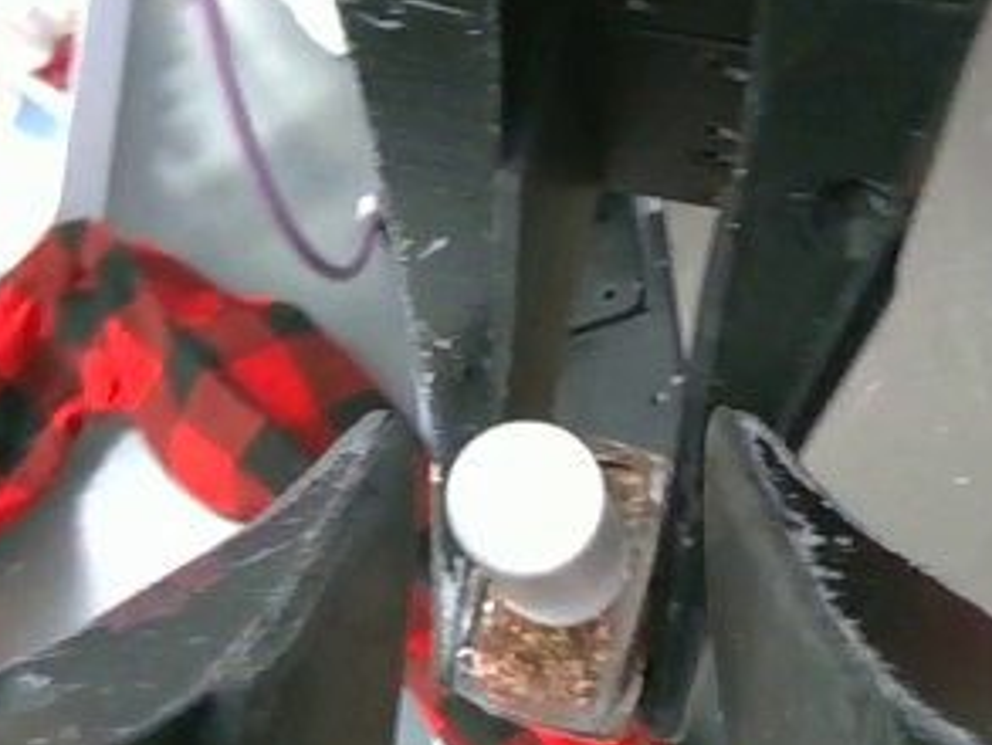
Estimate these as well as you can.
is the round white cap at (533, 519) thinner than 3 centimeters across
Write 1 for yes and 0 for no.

1

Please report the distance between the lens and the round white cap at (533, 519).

Roughly 12.8 centimeters.

